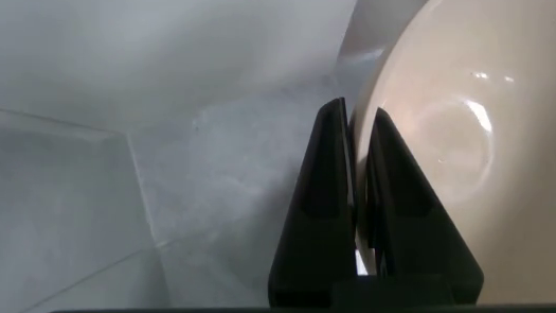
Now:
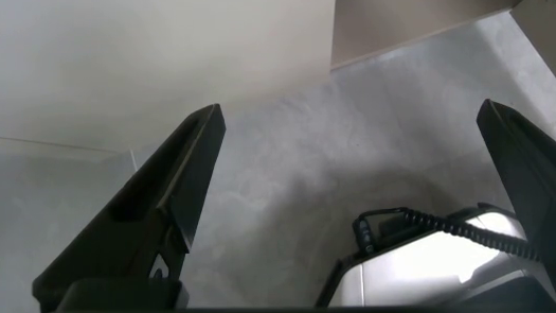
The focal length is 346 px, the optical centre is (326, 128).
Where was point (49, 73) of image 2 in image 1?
[79, 53]
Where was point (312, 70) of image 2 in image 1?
[319, 60]
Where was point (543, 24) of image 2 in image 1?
hidden
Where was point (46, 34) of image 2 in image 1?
[89, 15]
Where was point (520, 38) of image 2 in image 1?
hidden
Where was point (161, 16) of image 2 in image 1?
[199, 2]
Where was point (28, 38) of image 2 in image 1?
[72, 18]
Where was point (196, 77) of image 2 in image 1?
[212, 63]
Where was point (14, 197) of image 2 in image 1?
[22, 176]
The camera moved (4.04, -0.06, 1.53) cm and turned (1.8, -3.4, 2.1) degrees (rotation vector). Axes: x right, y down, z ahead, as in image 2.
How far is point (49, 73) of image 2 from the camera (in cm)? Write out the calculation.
In image 1: (79, 53)
Lens distortion: small
Without the rotation = (79, 53) rotated by (-1.8, 3.4, -2.1) degrees = (108, 75)
Shift in x = 108 - 49 = 59 px
Pixels from centre = 108 - 326 = -218 px
Depth = (focal length * move right - pixels from centre * move ahead) / shift = (346 * 4.04 - (-218) * 1.53) / 59 = (1397.84 - (-333.54)) / 59 = 1731.38 / 59 = 29.3 cm
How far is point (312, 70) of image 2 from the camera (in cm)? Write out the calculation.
In image 1: (319, 60)
Lens distortion: small
Without the rotation = (319, 60) rotated by (-1.8, 3.4, -2.1) degrees = (337, 71)
Shift in x = 337 - 312 = 25 px
Pixels from centre = 337 - 326 = 11 px
Depth = (focal length * move right - pixels from centre * move ahead) / shift = (346 * 4.04 - 11 * 1.53) / 25 = (1397.84 - 16.83) / 25 = 1381.01 / 25 = 55.2 cm
